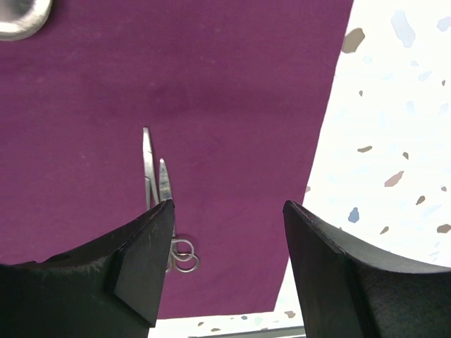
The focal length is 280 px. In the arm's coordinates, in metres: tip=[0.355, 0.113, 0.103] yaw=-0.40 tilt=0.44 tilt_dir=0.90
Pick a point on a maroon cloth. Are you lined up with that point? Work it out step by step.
Maroon cloth: at (227, 79)
Going straight down, the gripper lands at: (216, 147)
Offset right in the image ≈ 0.010 m
Offset up in the image ≈ 0.054 m
Image right, in the arm's axes = (cos(yaw), sin(yaw)) = (cos(-0.40), sin(-0.40)) = (0.921, -0.389)
Image up, in the arm's axes = (-sin(yaw), cos(yaw)) = (0.389, 0.921)
Move = offset right × image right + offset up × image up = 0.010 × (0.921, -0.389) + 0.054 × (0.389, 0.921) = (0.030, 0.046) m
Target = tip + move = (0.355, 0.113) + (0.030, 0.046) = (0.385, 0.159) m
Length of the move = √(0.030² + 0.046²) = 0.055 m
Lined up (within 0.02 m)? 0.055 ≥ 0.02, so no
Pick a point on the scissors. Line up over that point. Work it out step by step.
Scissors: at (163, 193)
Going straight down, the gripper lands at: (216, 147)
Offset right in the image ≈ -0.047 m
Offset up in the image ≈ -0.043 m
Image right, in the arm's axes = (cos(yaw), sin(yaw)) = (cos(-0.40), sin(-0.40)) = (0.921, -0.389)
Image up, in the arm's axes = (-sin(yaw), cos(yaw)) = (0.389, 0.921)
Move = offset right × image right + offset up × image up = -0.047 × (0.921, -0.389) + (-0.043) × (0.389, 0.921) = (-0.060, -0.021) m
Target = tip + move = (0.355, 0.113) + (-0.060, -0.021) = (0.295, 0.092) m
Length of the move = √((-0.060)² + (-0.021)²) = 0.064 m
Lined up before the move (within 0.02 m)? 0.064 ≥ 0.02, so no
